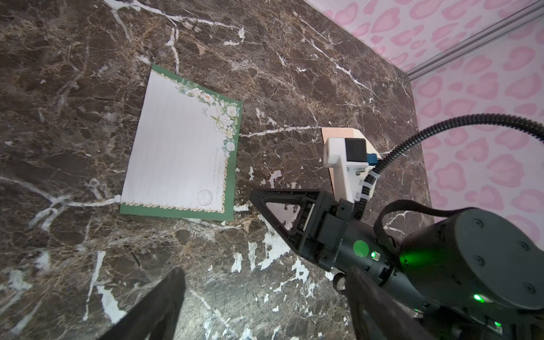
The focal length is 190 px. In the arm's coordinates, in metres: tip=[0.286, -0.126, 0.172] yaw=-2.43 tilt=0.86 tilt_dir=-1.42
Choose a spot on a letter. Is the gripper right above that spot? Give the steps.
Letter: pixel (176, 153)
Spot straight below the gripper: (190, 243)
Gap right in the picture ≈ -0.025 m
Gap up in the picture ≈ 0.102 m
Picture right, in the arm's axes = (cos(yaw), sin(yaw)) = (cos(-2.43), sin(-2.43)) = (-0.757, -0.653)
Picture up, in the arm's axes = (-sin(yaw), cos(yaw)) = (0.653, -0.757)
Move = gap right × picture right + gap up × picture up = -0.025 × (-0.757, -0.653) + 0.102 × (0.653, -0.757) = (0.086, -0.061) m
Goal = tip + move = (0.286, -0.126) + (0.086, -0.061) = (0.372, -0.187) m
Length of the move = √(0.086² + (-0.061)²) = 0.105 m
Lined up (within 0.02 m)? 0.105 ≥ 0.02, so no
